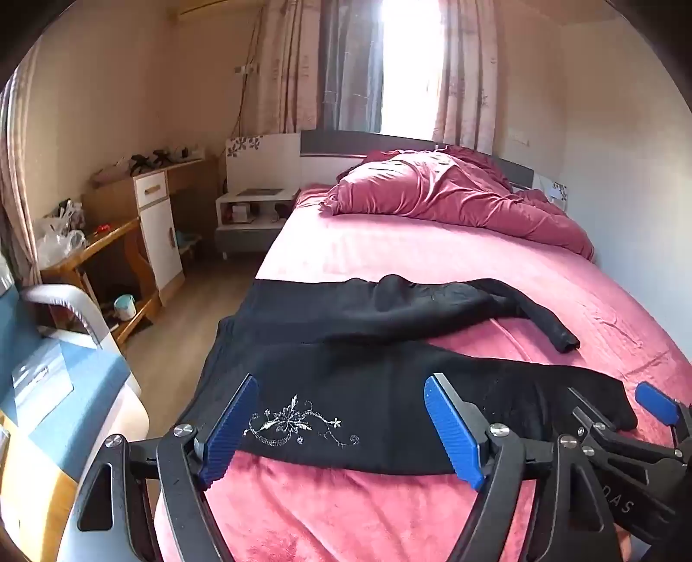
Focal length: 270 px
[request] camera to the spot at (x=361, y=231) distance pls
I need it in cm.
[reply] About 96.9 centimetres
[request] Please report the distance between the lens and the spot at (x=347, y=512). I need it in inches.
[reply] About 9.2 inches
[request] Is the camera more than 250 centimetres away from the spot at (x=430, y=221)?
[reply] Nope
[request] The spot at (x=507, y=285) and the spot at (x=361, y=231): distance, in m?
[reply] About 0.577 metres
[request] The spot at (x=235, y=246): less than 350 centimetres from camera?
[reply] Yep
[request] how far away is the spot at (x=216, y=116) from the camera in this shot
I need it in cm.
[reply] About 157.6 centimetres
